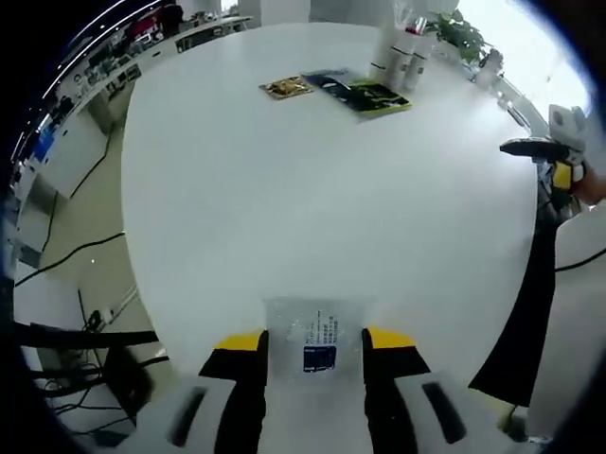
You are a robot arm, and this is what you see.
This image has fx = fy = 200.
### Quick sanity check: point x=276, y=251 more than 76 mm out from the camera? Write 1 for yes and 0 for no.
1

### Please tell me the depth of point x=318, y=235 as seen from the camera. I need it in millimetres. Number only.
158

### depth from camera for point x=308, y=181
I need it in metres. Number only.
0.175

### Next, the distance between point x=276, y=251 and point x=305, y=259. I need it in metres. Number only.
0.023

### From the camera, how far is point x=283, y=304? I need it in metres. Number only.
0.140

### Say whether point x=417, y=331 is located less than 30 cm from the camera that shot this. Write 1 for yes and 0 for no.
1

